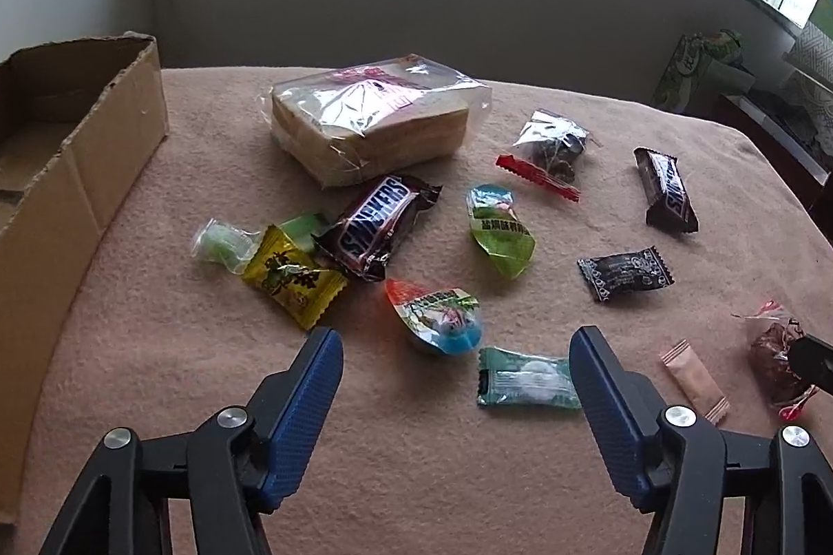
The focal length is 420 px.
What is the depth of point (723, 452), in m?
0.060
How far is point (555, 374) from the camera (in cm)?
16.5
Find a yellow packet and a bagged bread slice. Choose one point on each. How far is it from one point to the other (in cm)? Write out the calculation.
Yellow packet: at (279, 270), depth ~ 16.7 cm
Bagged bread slice: at (355, 124), depth ~ 20.4 cm
Offset across the image ~ 7.3 cm
Depth offset = 20.4 - 16.7 = 3.7 cm
Total distance = sqrt(offset across the image**2 + depth offset**2) = sqrt(7.3**2 + 3.7**2) = 8.2 cm
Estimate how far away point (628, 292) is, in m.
0.218
